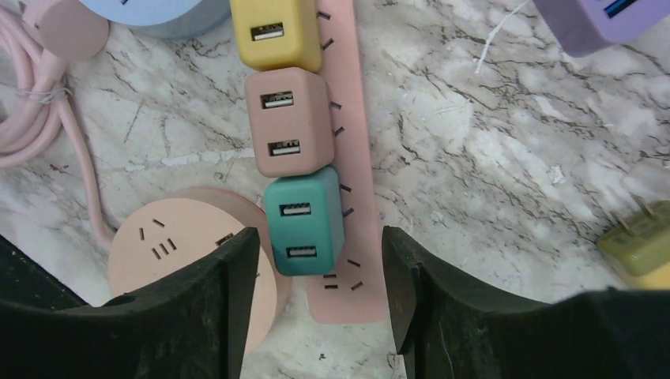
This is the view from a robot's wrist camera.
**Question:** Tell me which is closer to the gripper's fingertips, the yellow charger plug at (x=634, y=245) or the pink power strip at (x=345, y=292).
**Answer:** The pink power strip.

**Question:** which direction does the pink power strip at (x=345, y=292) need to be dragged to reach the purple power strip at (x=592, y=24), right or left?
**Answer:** Right.

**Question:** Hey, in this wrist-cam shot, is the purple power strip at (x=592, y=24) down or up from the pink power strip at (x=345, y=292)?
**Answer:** Up.

